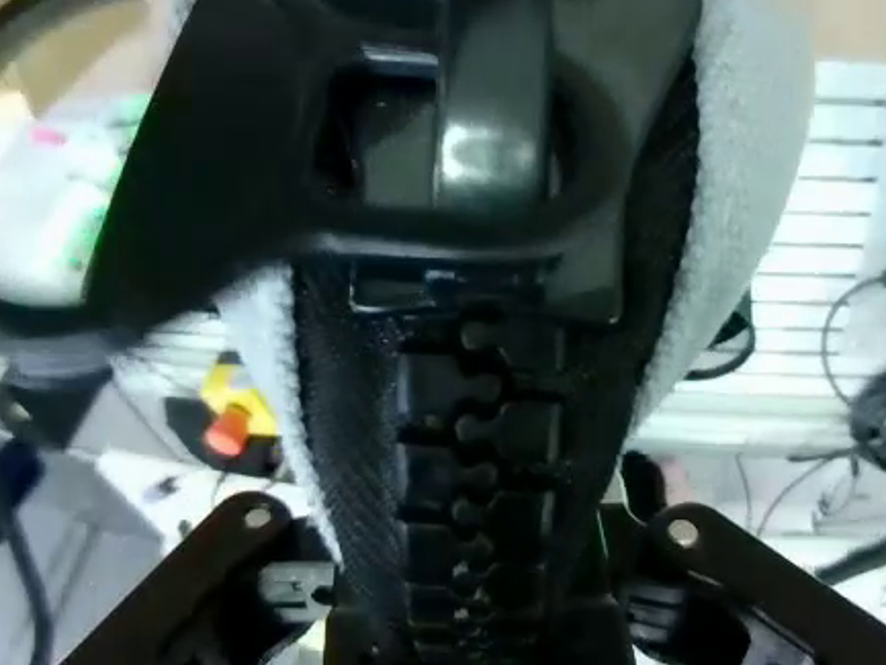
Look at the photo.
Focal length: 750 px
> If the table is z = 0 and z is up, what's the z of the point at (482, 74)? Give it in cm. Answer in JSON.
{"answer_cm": 20.0}
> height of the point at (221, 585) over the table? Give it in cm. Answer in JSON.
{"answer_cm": 22.9}
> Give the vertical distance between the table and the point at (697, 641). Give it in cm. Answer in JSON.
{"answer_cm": 22.0}
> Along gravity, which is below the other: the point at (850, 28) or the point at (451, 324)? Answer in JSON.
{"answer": "point at (850, 28)"}
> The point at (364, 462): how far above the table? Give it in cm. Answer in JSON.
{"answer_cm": 21.9}
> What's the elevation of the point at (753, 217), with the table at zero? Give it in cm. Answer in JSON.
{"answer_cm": 18.7}
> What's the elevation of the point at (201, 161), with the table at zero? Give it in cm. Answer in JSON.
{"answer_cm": 20.8}
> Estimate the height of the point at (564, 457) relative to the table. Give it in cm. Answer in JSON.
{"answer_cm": 21.6}
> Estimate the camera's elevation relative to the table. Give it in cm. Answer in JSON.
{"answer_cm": 25.3}
